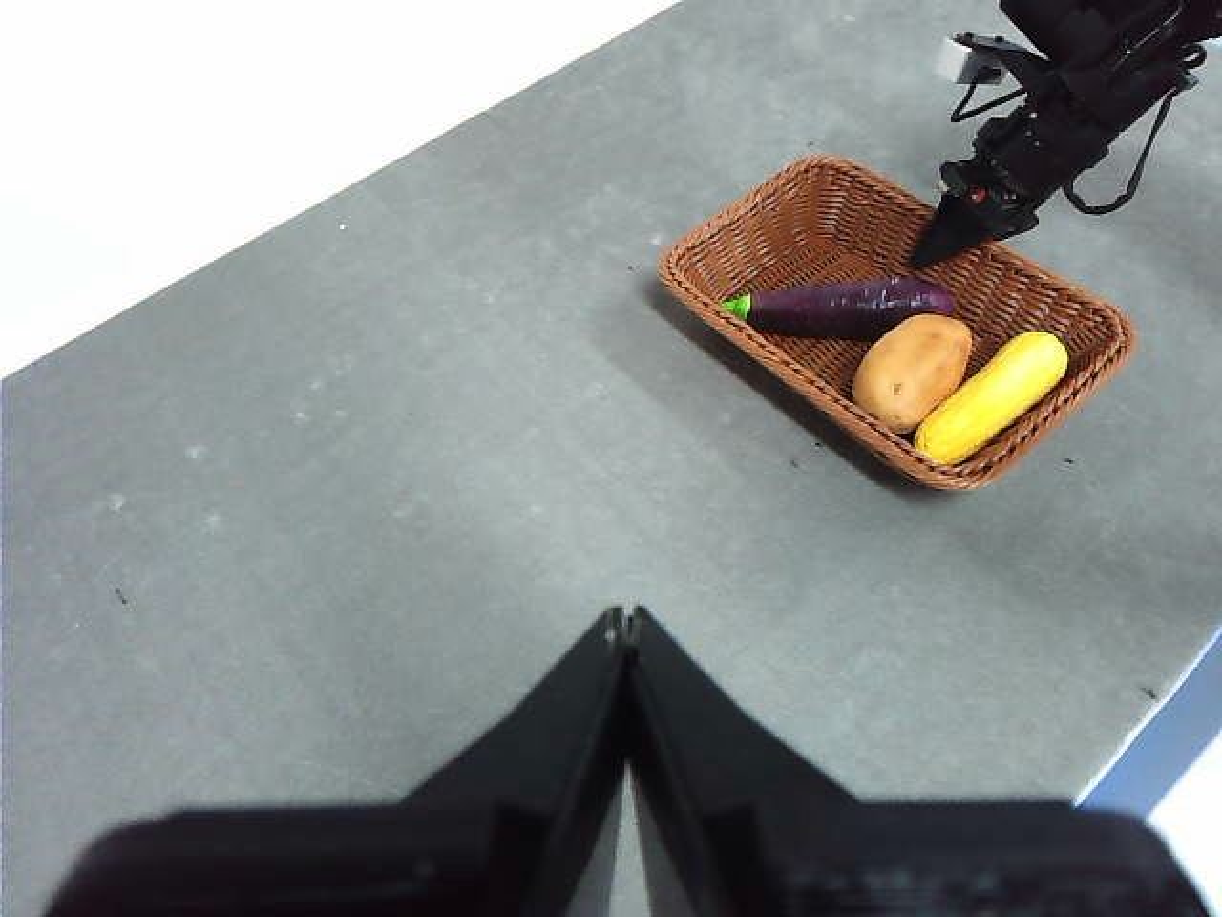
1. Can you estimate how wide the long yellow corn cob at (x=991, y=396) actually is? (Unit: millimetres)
37
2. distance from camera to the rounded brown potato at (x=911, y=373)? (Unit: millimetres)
567
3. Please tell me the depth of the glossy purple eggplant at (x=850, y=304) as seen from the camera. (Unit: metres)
0.628
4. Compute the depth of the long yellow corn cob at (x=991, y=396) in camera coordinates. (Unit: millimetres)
550
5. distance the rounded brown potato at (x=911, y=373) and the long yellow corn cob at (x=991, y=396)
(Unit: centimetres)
5.1
